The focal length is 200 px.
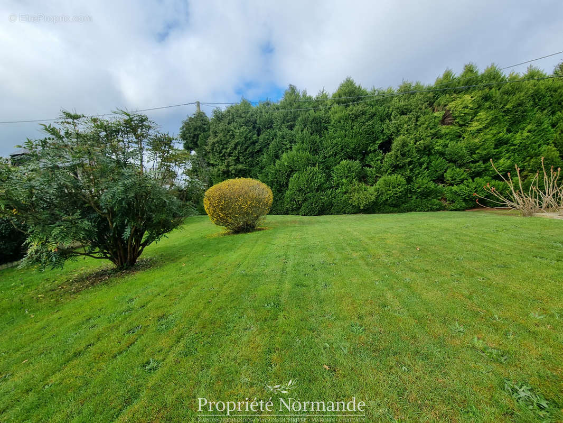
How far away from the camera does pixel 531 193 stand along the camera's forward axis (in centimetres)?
937

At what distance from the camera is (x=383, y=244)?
4590mm

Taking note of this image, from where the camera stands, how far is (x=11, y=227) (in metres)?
5.84

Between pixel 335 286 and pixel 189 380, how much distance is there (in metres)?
2.02

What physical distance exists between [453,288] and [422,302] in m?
0.62

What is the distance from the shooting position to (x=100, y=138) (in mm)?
4055

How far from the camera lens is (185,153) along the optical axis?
4.74m

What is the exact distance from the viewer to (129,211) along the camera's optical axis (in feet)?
13.8

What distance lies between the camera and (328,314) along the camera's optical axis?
2.33 m

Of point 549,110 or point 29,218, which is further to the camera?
point 549,110

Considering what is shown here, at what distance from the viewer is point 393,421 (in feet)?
4.11

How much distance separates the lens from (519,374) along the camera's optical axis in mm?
1456

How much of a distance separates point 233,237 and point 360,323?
547 cm

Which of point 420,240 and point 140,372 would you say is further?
point 420,240

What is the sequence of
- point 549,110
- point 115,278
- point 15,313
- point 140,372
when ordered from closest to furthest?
point 140,372
point 15,313
point 115,278
point 549,110

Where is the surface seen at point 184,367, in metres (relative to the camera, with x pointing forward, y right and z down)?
(1.73, -0.82, 1.32)

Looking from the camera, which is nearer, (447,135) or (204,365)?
(204,365)

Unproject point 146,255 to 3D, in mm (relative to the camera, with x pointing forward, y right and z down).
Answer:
(5832, -3861, 1262)

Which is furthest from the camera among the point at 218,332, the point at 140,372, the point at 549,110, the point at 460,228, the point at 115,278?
the point at 549,110

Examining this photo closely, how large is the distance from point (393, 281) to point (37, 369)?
4031 millimetres

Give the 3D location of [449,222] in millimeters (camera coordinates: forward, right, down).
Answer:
(6008, 4943, 319)

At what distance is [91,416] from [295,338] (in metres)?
1.57

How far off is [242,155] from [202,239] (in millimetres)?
8148
